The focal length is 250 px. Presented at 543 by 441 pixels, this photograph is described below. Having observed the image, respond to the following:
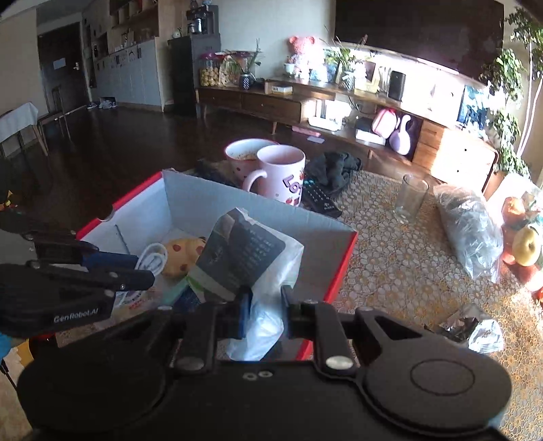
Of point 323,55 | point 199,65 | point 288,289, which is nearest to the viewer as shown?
point 288,289

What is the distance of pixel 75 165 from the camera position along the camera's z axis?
183.1cm

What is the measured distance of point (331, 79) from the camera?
64.61 inches

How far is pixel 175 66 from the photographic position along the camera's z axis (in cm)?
211.4

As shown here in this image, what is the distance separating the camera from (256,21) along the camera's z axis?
1.68m

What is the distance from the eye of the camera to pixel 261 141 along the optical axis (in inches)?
21.00

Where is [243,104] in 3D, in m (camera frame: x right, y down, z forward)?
(-0.198, -1.085, 1.947)

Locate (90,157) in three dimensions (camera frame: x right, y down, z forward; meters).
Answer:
(-1.683, -0.714, 1.911)

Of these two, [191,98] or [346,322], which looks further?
[191,98]

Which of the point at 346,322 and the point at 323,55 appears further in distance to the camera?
the point at 323,55

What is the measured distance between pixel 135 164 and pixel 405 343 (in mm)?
2042

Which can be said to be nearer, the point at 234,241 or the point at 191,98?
the point at 234,241

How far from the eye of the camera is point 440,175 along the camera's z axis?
4.229 ft

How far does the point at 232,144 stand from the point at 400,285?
418 millimetres

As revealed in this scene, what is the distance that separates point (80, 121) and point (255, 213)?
4450mm

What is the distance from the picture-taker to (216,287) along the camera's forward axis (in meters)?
0.17

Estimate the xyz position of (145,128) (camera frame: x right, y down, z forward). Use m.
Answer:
(-1.303, -1.108, 2.320)

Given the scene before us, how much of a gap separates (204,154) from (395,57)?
1.58 meters

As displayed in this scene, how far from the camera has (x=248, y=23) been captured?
1.73 meters

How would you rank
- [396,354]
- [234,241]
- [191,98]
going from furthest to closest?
1. [191,98]
2. [234,241]
3. [396,354]

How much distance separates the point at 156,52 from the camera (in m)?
2.14

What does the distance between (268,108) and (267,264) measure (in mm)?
1971

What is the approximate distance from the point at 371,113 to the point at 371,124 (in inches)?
7.32
